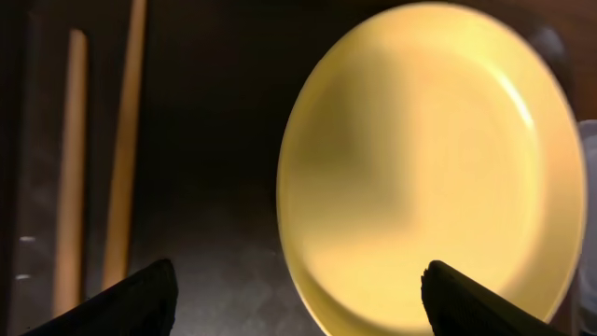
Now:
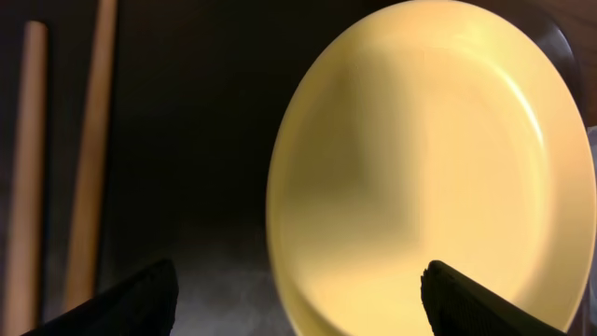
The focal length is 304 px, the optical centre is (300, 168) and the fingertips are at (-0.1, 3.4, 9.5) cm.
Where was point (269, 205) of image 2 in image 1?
[279, 182]
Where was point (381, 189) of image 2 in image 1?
[379, 173]
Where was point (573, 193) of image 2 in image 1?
[562, 188]
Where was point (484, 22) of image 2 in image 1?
[480, 24]
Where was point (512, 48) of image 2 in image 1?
[503, 48]
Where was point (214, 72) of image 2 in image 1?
[229, 71]
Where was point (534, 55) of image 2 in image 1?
[525, 55]
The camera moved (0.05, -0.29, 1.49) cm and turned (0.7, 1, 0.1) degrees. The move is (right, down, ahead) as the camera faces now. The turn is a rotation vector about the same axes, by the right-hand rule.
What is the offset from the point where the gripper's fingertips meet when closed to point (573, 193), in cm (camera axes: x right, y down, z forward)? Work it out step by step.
Same point in image 1: (562, 188)
Lens distortion: small
Corrected for the turn = (562, 188) rotated by (-0.7, -1, -0.1) degrees = (553, 191)
Disparity in x = 553 − 573 = -20 px
Pixels from centre = 553 − 300 = 253 px
Depth = (focal length × move right − pixels from centre × move ahead) / disparity = (304 × 0.05 − 253 × 1.49) / (-20) = (15.2 − 376.97) / (-20) = -361.77 / (-20) = 18.1 cm
Right of the camera = (x − centre x) × depth / focal length = (573 − 300) × 18.1 / 304 = 16.3 cm
Down from the camera = (y − centre y) × depth / focal length = (193 − 168) × 18.1 / 304 = 1.5 cm
From the fingertips = (right, down, depth) − fingertips = (16.3, 1.5, 18.1) − (-0.1, 3.4, 9.5) = (16.4, -1.9, 8.6) cm
Between the fingers? no
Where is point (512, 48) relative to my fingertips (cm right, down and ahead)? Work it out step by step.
Same point in image 1: (503, 48)
Lens distortion: small
Corrected for the turn = (503, 48) rotated by (-0.7, -1, -0.1) degrees = (494, 53)
Disparity in x = 494 − 512 = -18 px
Pixels from centre = 494 − 300 = 194 px
Depth = (focal length × move right − pixels from centre × move ahead) / disparity = (304 × 0.05 − 194 × 1.49) / (-18) = (15.2 − 289.06) / (-18) = -273.86 / (-18) = 15.2 cm
Right of the camera = (x − centre x) × depth / focal length = (512 − 300) × 15.2 / 304 = 10.6 cm
Down from the camera = (y − centre y) × depth / focal length = (48 − 168) × 15.2 / 304 = -6.0 cm
From the fingertips = (right, down, depth) − fingertips = (10.6, -6.0, 15.2) − (-0.1, 3.4, 9.5) = (10.7, -9.4, 5.7) cm
Between the fingers? no
